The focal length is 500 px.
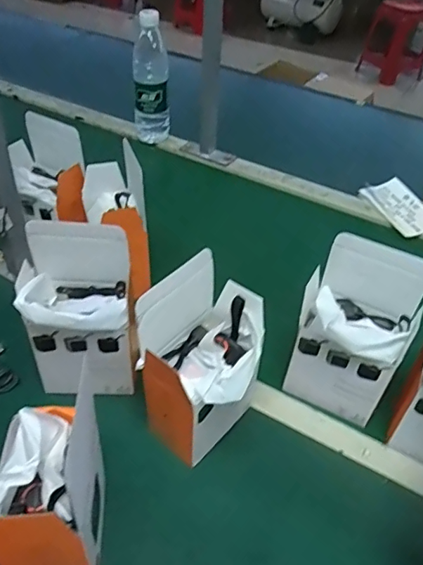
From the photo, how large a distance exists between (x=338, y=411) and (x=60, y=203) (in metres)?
0.412

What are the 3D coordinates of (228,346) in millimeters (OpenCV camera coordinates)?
(16, 61, 471)

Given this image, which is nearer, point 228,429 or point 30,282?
point 30,282

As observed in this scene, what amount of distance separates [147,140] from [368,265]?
0.611 meters

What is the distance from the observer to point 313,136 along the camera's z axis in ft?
4.350

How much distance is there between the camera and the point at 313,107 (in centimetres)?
129.2

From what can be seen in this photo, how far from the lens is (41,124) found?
64.6cm

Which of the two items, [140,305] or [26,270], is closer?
[140,305]

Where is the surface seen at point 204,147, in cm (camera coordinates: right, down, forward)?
(-1.2, -24.9, 91.9)

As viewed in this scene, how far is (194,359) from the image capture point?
462 mm

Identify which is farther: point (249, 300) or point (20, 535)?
point (249, 300)

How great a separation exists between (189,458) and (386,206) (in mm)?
552

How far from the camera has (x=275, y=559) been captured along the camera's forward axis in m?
0.429

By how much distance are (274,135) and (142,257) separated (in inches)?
33.47

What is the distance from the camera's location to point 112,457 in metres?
0.493

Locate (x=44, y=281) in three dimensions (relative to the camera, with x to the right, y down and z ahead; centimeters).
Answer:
(-16.5, -0.1, 49.0)

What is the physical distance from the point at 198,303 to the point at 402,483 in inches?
10.41

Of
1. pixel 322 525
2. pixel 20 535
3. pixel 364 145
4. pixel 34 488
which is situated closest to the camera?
pixel 20 535

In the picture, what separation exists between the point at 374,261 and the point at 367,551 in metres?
0.262

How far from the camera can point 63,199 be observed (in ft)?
2.041

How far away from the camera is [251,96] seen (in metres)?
1.267

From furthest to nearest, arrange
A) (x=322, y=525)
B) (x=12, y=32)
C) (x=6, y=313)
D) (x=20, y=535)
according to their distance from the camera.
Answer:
(x=12, y=32)
(x=6, y=313)
(x=322, y=525)
(x=20, y=535)

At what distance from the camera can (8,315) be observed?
0.611 metres
